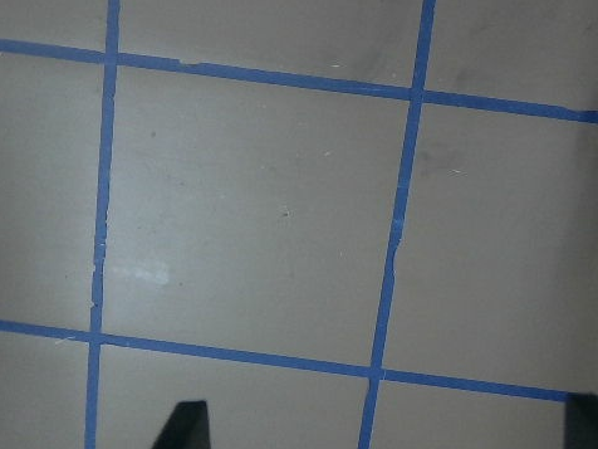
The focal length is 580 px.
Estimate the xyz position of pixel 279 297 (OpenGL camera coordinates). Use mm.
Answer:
(-16, -62, -499)

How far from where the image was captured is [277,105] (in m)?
0.46

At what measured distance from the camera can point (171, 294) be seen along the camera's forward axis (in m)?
0.51

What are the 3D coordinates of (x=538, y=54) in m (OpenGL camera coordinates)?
(0.185, 0.131, -0.436)

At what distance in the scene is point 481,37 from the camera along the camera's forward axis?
1.434ft

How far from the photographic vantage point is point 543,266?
0.47 metres

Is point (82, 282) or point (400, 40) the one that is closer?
point (400, 40)

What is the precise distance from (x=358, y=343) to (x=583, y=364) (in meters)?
0.19

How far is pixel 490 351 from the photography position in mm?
494

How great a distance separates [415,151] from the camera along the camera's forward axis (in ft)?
1.51

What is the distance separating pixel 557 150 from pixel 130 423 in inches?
17.15

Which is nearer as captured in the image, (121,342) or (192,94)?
(192,94)

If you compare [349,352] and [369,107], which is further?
[349,352]

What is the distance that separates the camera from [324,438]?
52.5 centimetres

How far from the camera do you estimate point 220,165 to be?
47.8 centimetres

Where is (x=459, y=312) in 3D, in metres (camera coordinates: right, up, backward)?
(0.135, -0.074, -0.488)

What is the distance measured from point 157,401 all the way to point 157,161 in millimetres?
214

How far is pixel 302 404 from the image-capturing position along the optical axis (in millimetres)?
520

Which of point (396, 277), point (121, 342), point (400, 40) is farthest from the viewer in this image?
point (121, 342)

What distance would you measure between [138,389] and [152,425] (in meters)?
0.04

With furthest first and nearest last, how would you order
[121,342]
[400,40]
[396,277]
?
1. [121,342]
2. [396,277]
3. [400,40]

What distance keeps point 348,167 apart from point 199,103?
5.11 inches

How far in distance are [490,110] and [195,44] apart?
0.24m
